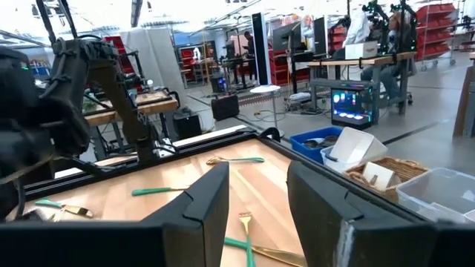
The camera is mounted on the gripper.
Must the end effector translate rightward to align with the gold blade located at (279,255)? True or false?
true
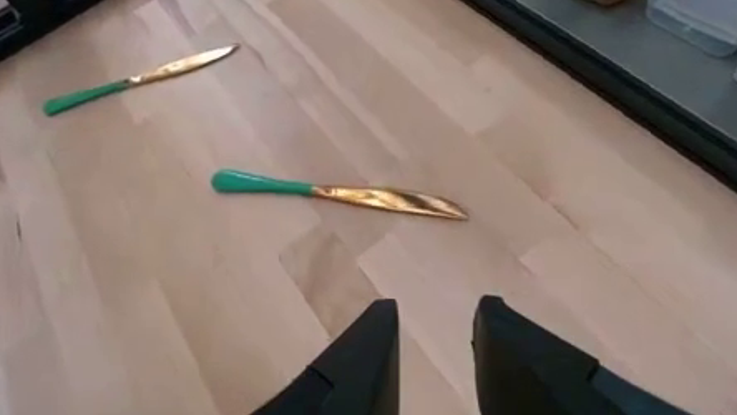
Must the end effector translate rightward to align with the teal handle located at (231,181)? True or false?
false
